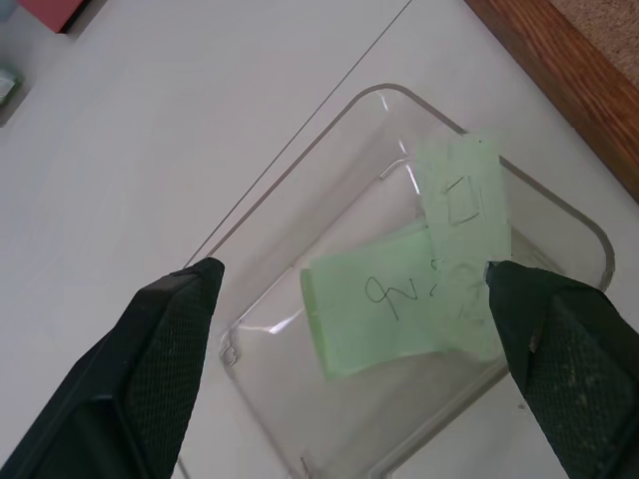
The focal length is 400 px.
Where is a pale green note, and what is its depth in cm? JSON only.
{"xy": [366, 294], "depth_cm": 16.4}
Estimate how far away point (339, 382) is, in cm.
16.2
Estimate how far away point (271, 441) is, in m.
0.17
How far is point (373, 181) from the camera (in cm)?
18.5
